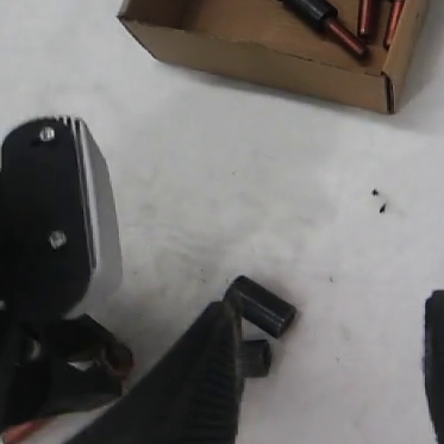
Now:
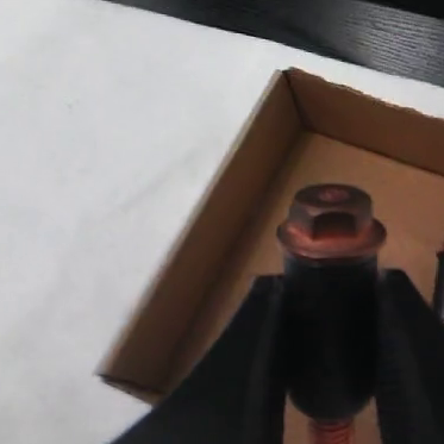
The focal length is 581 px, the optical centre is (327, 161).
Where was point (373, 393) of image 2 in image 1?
on the gripper
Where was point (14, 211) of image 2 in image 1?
out of view
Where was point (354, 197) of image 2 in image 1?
moved
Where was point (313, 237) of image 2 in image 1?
moved
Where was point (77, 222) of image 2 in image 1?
out of view
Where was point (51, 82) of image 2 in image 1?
out of view
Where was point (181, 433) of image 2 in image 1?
on the gripper
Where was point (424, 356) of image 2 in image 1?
on the gripper
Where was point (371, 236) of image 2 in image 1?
moved
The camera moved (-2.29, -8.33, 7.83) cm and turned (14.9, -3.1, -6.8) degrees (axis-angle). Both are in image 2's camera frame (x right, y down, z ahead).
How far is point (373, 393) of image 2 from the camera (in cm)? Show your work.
Match in image 1: it moves with the camera, so can't triangulate
Depth ~ 11.8 cm
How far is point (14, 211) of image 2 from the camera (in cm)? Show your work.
Match in image 1: out of view, so can't triangulate
Depth ~ 34.8 cm
